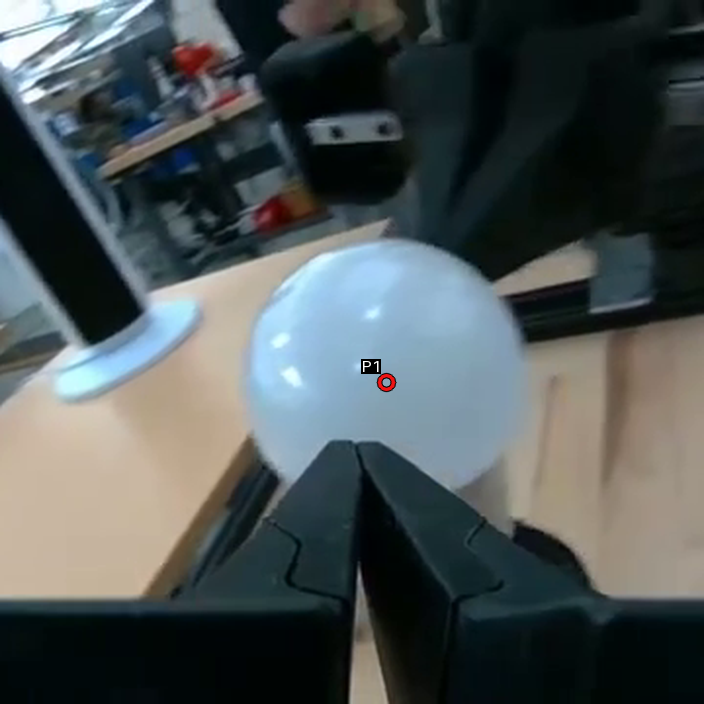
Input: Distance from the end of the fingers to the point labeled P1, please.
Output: 1.7 centimetres
